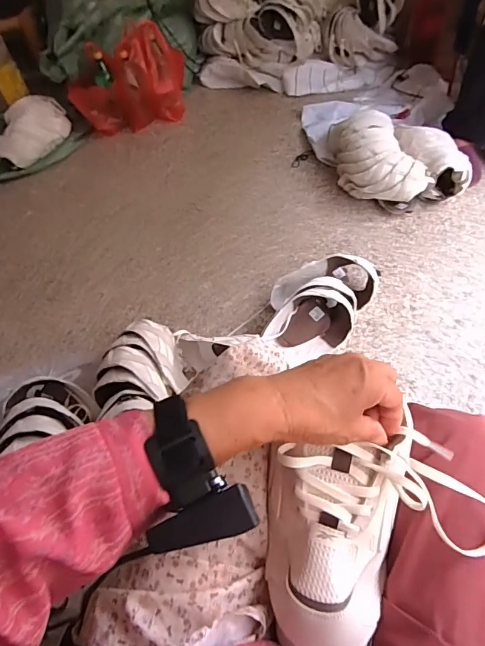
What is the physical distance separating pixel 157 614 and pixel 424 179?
3.522 feet

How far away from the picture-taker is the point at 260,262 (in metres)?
1.112

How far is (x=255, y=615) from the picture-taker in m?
0.339

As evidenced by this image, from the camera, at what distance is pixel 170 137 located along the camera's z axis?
1483mm

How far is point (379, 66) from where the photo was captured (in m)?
1.579

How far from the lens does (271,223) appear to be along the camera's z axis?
1.183m

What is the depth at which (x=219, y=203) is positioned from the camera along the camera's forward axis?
49.25 inches

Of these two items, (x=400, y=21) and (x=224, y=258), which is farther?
(x=400, y=21)

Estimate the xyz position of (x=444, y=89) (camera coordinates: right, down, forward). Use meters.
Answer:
(0.684, -0.791, 1.427)

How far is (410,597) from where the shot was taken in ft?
1.088

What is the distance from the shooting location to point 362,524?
344mm

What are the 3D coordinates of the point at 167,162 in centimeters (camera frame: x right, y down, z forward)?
(-24.8, -53.2, 139.6)

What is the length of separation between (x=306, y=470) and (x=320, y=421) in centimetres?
8.7

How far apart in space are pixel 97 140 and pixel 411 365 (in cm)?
127.2

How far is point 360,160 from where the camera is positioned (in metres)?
1.115

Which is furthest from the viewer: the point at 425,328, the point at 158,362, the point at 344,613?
the point at 425,328

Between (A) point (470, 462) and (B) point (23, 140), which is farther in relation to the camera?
(B) point (23, 140)

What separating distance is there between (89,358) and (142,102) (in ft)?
3.190

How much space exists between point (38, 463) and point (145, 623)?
180 mm

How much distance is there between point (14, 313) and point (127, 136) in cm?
77.7

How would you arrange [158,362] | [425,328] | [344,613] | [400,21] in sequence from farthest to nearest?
[400,21], [425,328], [158,362], [344,613]

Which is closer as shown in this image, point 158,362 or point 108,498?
point 108,498

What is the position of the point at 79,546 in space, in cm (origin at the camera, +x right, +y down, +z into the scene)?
(-9.2, 12.6, 23.8)
